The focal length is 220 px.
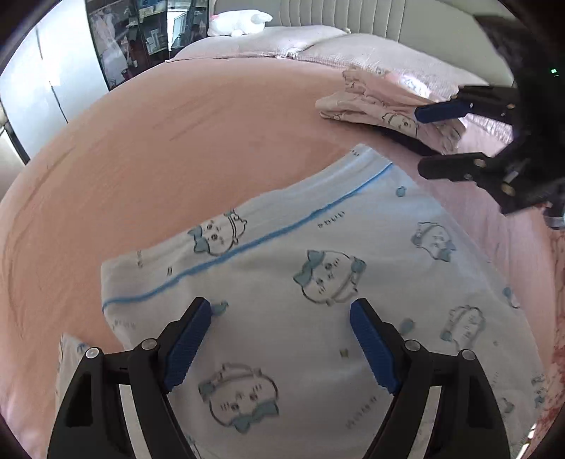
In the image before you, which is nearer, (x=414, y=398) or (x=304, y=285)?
(x=414, y=398)

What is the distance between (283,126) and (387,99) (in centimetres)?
12.8

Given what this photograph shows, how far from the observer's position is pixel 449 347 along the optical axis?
0.10m

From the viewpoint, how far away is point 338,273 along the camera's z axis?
127 mm

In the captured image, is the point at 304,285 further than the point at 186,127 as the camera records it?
No

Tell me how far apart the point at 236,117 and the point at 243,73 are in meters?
0.25

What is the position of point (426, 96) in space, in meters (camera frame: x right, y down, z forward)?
(0.246, -0.244, 0.240)

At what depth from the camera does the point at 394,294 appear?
0.12m

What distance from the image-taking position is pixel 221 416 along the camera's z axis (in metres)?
0.08

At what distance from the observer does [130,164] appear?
0.20 metres

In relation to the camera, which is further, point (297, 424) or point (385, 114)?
point (385, 114)

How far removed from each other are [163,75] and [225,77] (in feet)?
1.17

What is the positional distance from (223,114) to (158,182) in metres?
0.14

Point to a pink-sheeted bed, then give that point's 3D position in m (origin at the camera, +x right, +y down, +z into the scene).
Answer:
(176,141), at (-0.124, -0.120, 0.219)

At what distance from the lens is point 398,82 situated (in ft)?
0.75

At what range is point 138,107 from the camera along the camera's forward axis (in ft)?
1.06

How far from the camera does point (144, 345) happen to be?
0.219 feet

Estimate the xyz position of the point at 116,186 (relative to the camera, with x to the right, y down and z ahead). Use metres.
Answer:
(-0.180, -0.060, 0.184)
